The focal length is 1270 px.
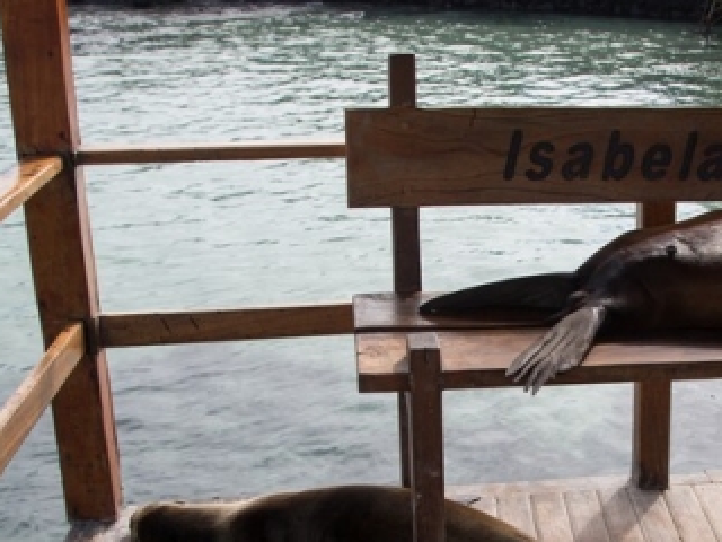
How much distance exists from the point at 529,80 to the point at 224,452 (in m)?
12.9

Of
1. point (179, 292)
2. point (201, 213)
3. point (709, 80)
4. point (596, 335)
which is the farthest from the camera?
point (709, 80)

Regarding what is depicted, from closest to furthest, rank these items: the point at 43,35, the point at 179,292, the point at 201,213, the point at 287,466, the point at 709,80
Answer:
the point at 43,35, the point at 287,466, the point at 179,292, the point at 201,213, the point at 709,80

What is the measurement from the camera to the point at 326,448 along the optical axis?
20.6ft

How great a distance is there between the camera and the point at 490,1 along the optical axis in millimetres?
28376

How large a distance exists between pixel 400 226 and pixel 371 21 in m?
23.5

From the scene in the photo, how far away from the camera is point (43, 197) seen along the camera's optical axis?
3.17m

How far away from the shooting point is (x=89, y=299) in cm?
330

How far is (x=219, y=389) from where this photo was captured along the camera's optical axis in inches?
280

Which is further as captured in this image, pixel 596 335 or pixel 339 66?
pixel 339 66

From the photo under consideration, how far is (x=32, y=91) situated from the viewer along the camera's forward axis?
10.5 ft

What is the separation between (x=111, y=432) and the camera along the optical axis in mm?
3486

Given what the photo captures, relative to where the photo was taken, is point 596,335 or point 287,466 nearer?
point 596,335

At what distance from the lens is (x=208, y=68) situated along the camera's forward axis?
1957cm

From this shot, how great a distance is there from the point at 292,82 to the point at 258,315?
1514cm

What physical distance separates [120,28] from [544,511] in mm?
22185

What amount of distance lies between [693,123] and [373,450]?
361 cm

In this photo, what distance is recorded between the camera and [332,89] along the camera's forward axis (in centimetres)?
1760

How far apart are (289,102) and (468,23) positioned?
1033 cm

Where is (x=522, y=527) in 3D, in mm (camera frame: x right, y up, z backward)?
(419, -671, -3266)

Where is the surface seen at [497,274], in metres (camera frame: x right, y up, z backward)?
(0.96, -0.02, -8.89)

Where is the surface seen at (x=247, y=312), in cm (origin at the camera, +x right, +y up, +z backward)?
(-28, -11, -323)

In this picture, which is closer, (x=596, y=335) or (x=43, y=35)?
(x=596, y=335)
